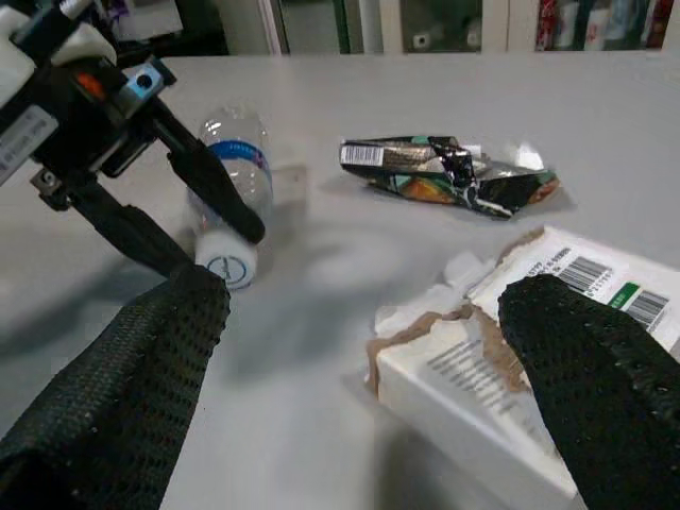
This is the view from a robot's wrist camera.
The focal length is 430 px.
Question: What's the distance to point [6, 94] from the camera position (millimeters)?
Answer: 151

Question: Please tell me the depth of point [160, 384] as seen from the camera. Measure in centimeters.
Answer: 7.0

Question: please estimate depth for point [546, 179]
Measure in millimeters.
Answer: 244

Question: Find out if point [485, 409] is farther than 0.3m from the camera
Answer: No

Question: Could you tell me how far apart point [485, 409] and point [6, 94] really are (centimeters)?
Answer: 19.4

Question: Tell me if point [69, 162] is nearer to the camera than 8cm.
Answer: No

